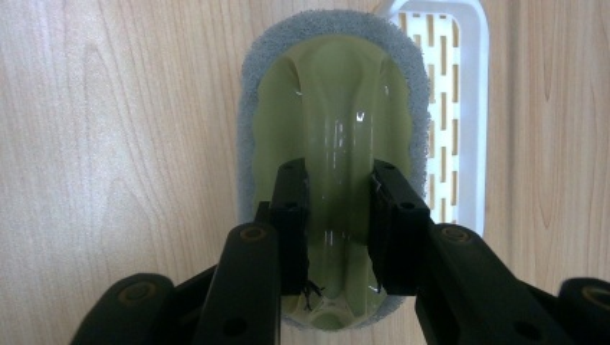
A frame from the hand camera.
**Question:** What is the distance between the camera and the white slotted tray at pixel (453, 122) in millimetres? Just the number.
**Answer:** 186

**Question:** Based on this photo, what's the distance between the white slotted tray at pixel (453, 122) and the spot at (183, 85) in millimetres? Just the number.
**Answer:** 152

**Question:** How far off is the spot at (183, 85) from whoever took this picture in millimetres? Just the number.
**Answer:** 150

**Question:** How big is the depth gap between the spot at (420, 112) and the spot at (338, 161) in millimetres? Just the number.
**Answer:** 29

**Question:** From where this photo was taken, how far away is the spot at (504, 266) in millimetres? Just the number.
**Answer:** 62

